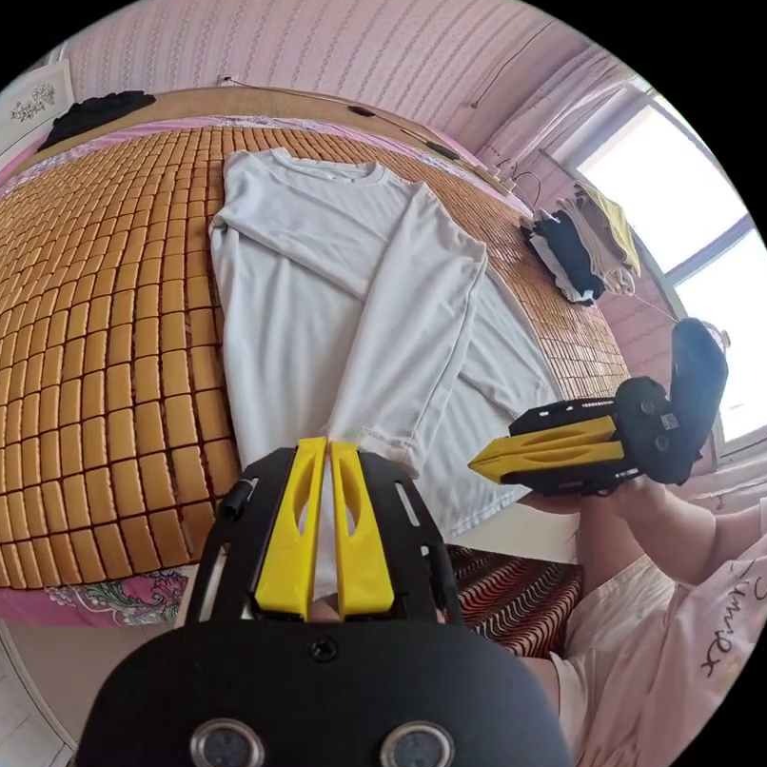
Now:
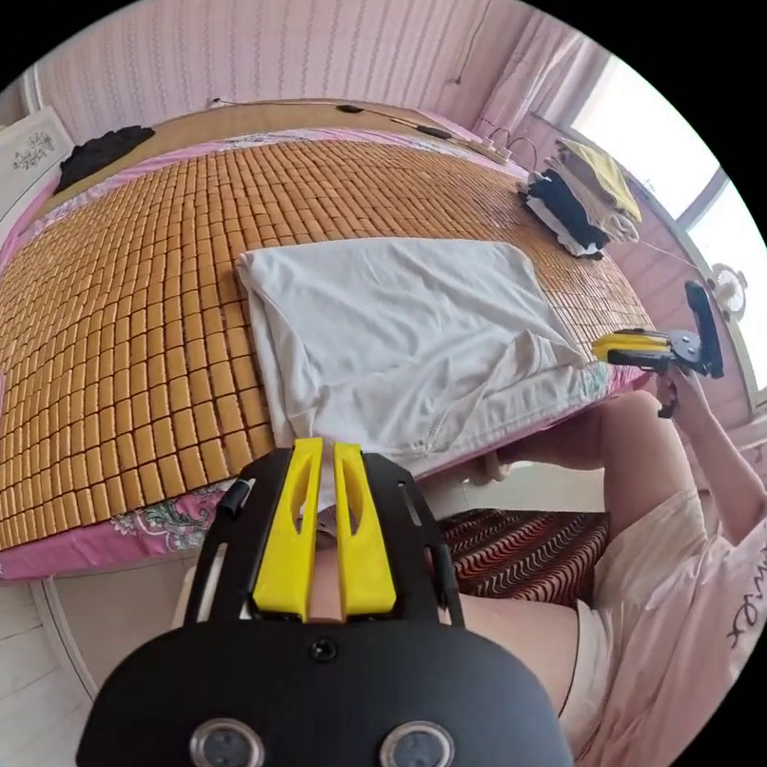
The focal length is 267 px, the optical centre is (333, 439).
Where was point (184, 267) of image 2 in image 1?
[147, 252]
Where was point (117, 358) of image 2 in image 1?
[47, 367]
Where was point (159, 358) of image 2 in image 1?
[97, 376]
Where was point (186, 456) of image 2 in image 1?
[131, 527]
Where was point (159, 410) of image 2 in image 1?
[93, 455]
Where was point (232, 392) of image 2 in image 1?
[192, 443]
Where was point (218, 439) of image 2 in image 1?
[174, 509]
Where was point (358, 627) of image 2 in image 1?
on the gripper
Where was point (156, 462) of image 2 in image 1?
[91, 529]
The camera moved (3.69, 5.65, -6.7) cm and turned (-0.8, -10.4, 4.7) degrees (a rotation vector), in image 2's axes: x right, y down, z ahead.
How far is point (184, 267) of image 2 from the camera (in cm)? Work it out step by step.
Same point in image 1: (147, 252)
Lens distortion: too large to triangulate
Estimated depth ≈ 31.0 cm
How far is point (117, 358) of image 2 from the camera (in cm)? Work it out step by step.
Same point in image 1: (47, 367)
Lens distortion: too large to triangulate
Estimated depth ≈ 26.8 cm
